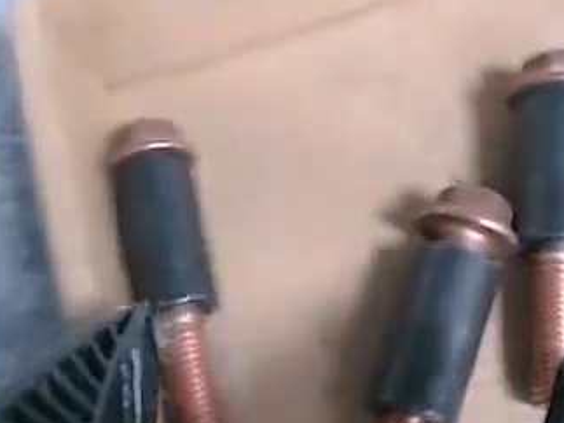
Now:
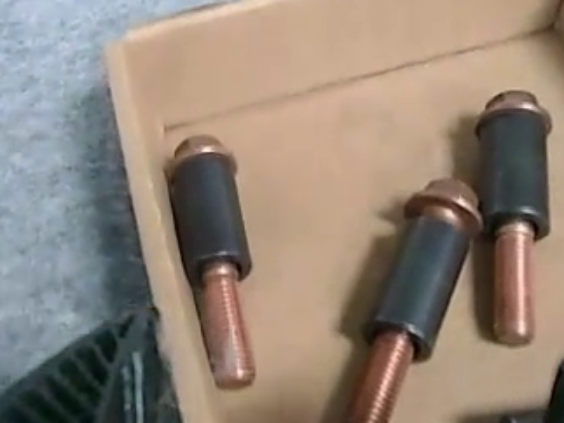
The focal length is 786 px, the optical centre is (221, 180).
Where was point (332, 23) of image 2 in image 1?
out of view
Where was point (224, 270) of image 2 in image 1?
[188, 317]
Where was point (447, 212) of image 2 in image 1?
[472, 234]
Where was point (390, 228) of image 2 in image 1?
[397, 235]
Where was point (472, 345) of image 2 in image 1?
[503, 407]
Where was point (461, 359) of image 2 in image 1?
out of view
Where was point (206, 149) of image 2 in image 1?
[156, 143]
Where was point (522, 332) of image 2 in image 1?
out of view
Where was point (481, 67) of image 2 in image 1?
out of view
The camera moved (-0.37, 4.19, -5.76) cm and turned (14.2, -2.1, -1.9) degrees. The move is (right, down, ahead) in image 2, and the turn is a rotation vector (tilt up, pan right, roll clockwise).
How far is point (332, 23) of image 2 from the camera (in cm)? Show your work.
Match in image 1: out of view, so can't triangulate
Depth by eye ≈ 24.1 cm
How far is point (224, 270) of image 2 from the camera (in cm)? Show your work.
Match in image 1: (188, 317)
Lens distortion: small
With the camera's turn undone = (188, 317) rotated by (-14.2, 2.1, 1.9) degrees = (207, 530)
Shift in y = 530 - 270 = 260 px
Pixels from centre = 530 - 180 = 350 px
Depth = (focal length · move down - pixels from centre · move ahead) / shift = (786 · 4.19 - 350 · (-5.76)) / 260 = (3293.34 - (-2016)) / 260 = 5309.34 / 260 = 20.4 cm
